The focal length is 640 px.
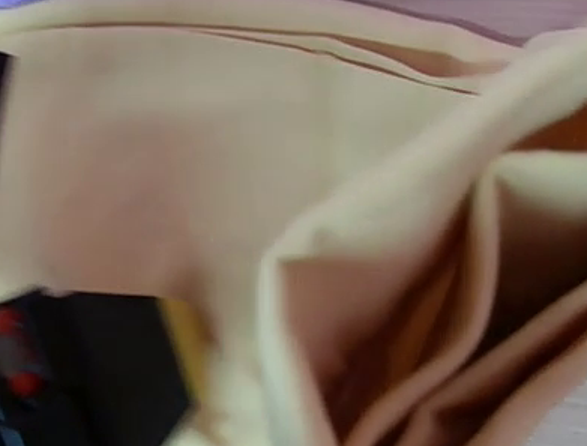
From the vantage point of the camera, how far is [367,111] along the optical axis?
212 mm

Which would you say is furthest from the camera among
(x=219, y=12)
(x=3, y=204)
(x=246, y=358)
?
(x=3, y=204)

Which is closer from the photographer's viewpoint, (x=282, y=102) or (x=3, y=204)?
(x=282, y=102)

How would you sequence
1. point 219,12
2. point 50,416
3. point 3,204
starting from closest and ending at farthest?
point 50,416
point 219,12
point 3,204

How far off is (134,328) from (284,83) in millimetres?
104

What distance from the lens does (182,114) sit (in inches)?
9.68

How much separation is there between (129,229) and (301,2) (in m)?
0.11

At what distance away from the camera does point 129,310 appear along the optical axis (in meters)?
0.18

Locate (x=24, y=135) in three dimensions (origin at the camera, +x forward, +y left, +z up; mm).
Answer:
(287, 131, 47)

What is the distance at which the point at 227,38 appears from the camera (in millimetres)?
241

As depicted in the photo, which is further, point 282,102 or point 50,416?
point 282,102

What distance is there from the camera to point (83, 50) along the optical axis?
0.28 m

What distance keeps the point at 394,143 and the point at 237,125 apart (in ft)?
0.20

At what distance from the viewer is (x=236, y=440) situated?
0.696 feet

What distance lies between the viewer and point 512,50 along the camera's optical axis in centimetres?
19.8

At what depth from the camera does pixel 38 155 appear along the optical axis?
0.917 feet

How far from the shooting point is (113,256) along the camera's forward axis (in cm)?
24.9

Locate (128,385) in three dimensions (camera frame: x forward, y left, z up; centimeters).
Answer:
(17.1, 4.7, -4.4)

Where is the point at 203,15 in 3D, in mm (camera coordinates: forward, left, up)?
(249, 37, 87)

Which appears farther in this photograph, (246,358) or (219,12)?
(219,12)

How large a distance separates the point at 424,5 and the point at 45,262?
0.19 metres

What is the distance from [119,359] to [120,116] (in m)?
0.12
